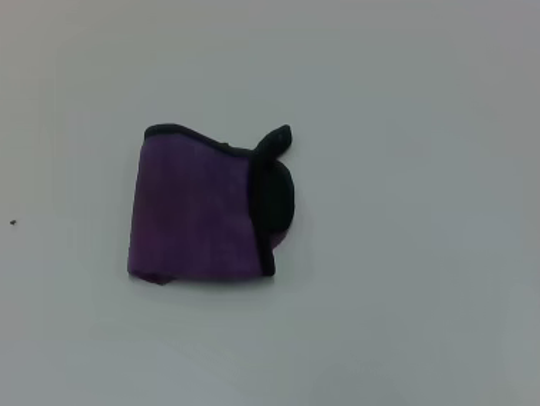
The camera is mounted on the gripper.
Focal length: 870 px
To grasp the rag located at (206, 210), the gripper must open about 11.4cm.
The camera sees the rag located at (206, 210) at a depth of 57.6cm.
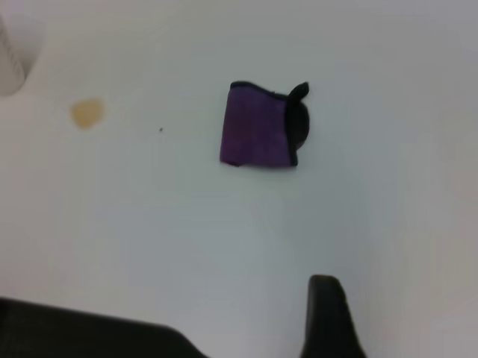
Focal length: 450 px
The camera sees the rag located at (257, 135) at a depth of 56.2cm.
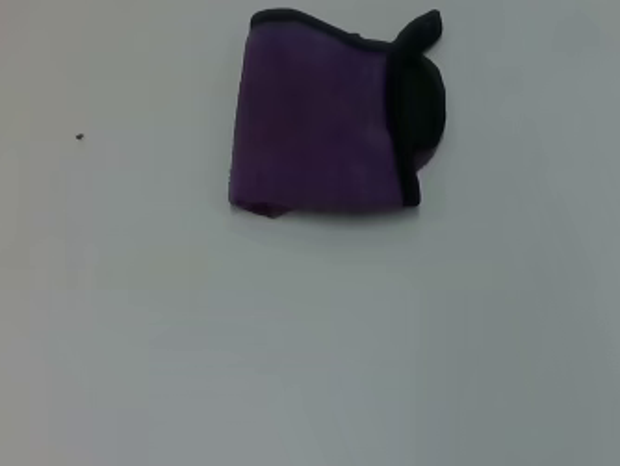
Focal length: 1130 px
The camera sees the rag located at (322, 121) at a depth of 57.6cm.
